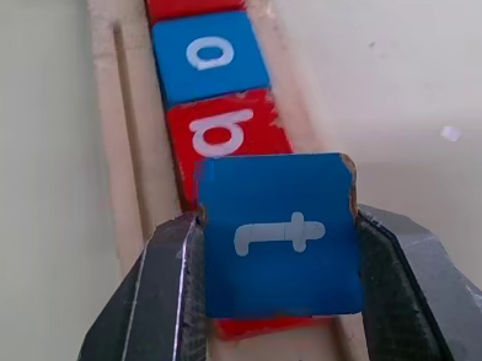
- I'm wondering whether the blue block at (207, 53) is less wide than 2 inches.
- yes
